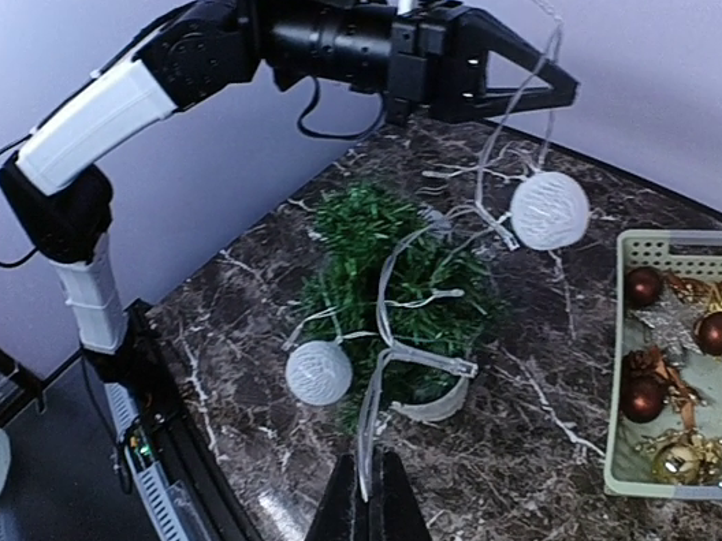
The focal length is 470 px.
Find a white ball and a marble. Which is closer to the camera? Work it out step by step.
White ball: pixel (319, 366), depth ~ 33.6 cm
Marble: pixel (507, 480), depth ~ 42.2 cm
Depths: 33.6 < 42.2
Closer to the camera: white ball
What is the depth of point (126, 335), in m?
0.59
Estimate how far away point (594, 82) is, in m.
0.62
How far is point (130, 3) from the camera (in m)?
0.62
